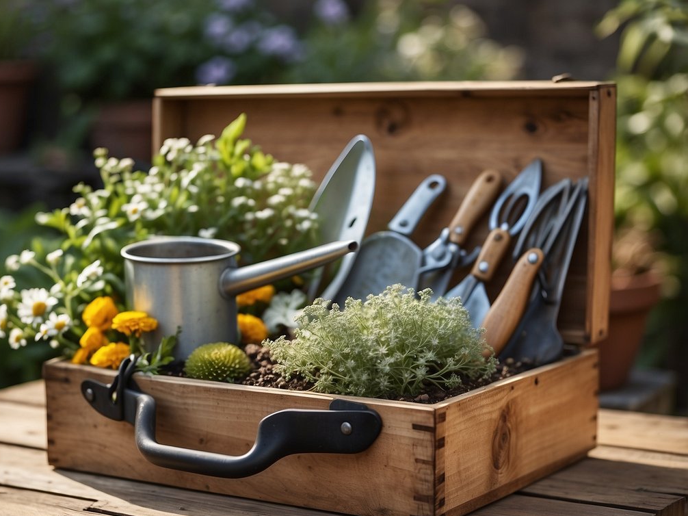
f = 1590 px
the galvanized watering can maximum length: 0.7 feet
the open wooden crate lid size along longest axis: 1.6 feet
